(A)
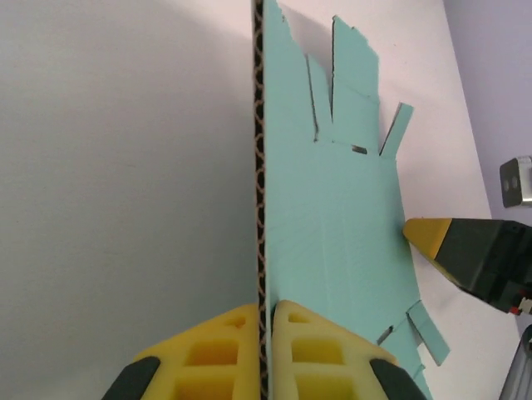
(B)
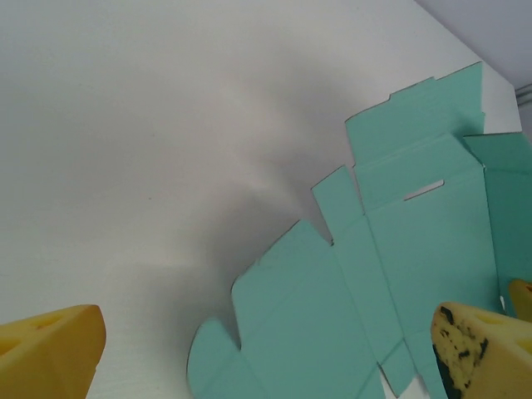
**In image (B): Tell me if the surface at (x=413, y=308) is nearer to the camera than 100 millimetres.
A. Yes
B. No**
B.

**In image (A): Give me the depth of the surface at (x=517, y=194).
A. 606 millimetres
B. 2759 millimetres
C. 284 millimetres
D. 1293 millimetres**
C.

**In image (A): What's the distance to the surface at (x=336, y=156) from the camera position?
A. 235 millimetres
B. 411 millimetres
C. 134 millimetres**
A.

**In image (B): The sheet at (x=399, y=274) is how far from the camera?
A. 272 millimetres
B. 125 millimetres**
A.

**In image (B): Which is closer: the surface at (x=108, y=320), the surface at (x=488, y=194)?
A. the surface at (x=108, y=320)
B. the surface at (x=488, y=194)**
A.

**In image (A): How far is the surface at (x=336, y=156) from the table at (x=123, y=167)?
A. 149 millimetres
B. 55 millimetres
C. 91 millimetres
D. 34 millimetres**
A.

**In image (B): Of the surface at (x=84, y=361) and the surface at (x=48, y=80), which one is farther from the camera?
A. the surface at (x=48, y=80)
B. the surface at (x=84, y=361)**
A.

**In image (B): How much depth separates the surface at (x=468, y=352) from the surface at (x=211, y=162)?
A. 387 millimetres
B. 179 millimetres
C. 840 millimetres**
B.

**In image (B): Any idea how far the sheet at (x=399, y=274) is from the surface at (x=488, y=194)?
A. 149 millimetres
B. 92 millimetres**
B.

